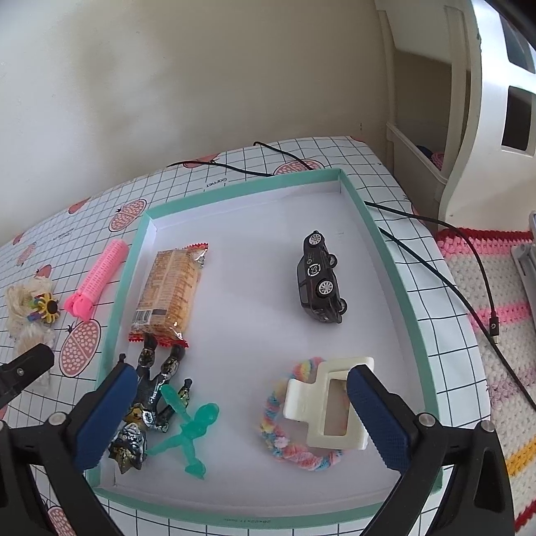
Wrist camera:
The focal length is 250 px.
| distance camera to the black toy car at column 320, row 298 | 6.2 inches |
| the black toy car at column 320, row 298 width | 1.1 inches |
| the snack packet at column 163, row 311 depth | 7.5 inches |
